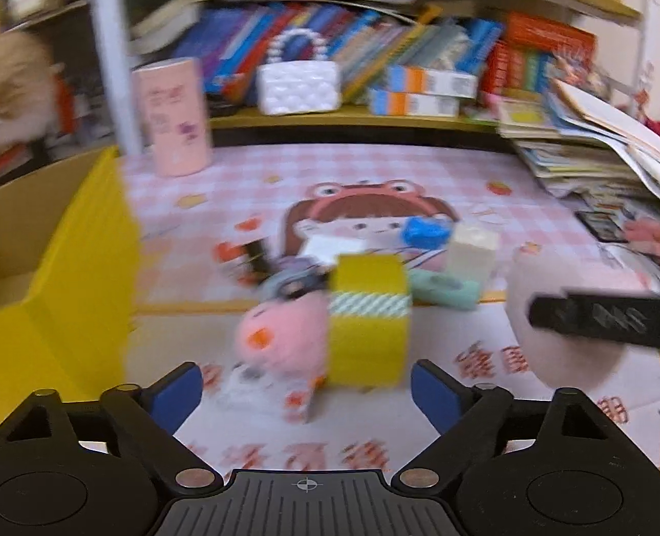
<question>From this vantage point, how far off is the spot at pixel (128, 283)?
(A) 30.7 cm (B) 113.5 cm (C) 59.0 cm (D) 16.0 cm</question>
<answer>A</answer>
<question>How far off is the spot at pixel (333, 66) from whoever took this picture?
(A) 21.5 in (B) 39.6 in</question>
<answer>A</answer>
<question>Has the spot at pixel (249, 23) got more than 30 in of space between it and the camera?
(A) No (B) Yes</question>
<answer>A</answer>
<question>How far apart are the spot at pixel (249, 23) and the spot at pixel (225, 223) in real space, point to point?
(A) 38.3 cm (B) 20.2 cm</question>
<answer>A</answer>
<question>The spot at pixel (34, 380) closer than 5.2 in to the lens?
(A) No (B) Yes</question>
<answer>A</answer>
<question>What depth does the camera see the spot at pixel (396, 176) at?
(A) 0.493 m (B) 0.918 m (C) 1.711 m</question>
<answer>A</answer>
